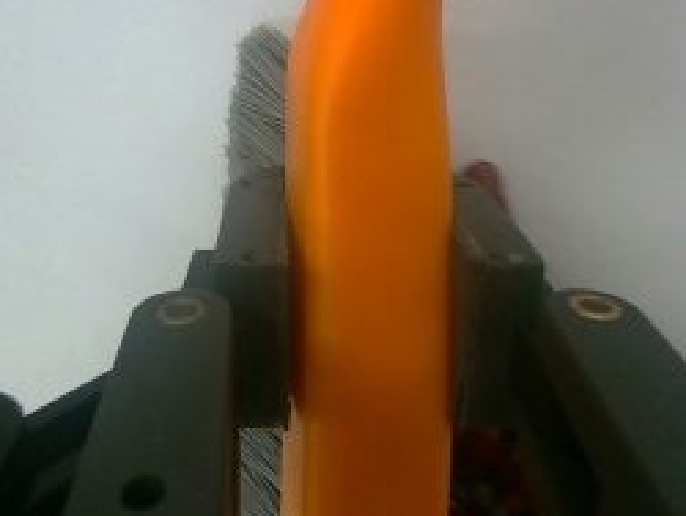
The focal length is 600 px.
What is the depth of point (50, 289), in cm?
17.5
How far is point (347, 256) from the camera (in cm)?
7.9
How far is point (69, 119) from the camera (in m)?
0.174
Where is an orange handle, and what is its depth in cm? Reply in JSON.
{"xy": [369, 166], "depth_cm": 7.7}
